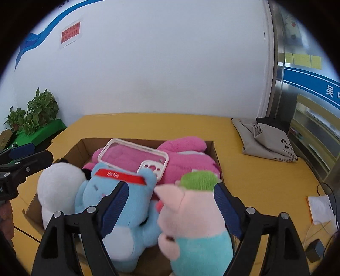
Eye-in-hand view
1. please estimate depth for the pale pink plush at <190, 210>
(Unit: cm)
~15.0 centimetres
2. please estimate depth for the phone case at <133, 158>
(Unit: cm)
~27.1 centimetres
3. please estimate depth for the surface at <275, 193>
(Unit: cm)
~29.0 centimetres
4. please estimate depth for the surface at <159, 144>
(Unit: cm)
~37.2 centimetres
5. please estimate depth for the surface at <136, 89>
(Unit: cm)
~73.8 centimetres
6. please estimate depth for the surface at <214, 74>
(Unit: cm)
~64.3 centimetres
